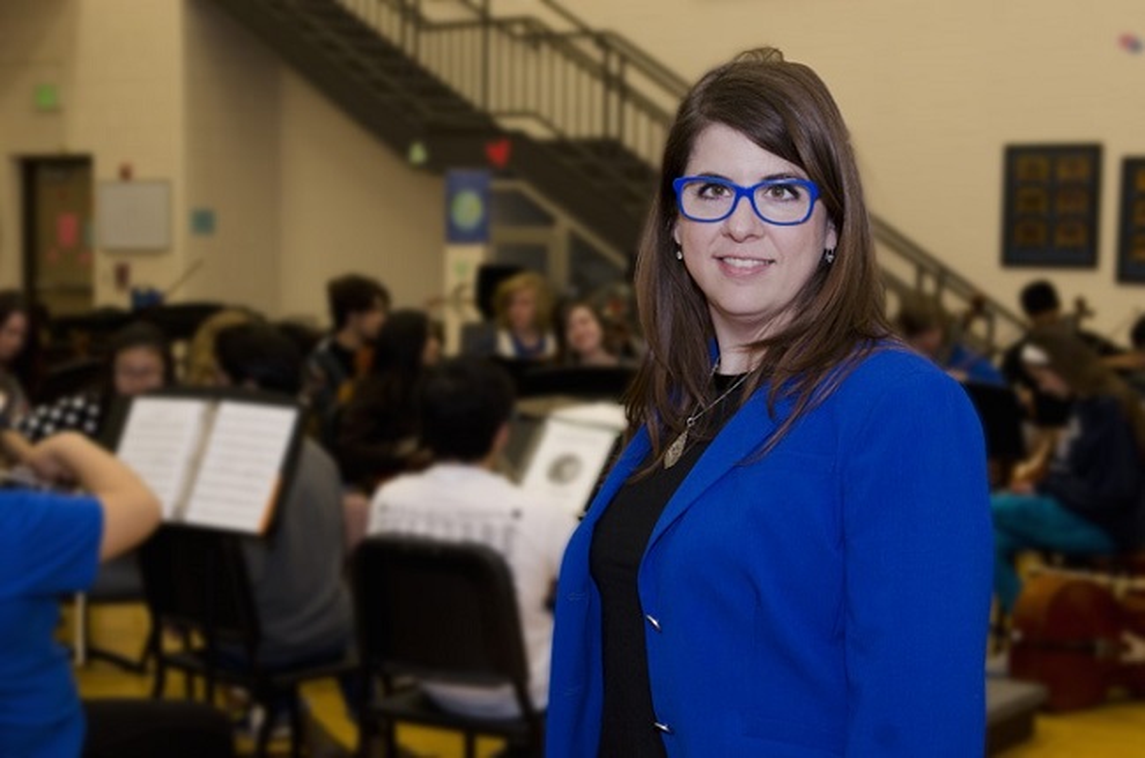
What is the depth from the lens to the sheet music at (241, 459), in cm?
395.7
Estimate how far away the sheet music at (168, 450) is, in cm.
410.9
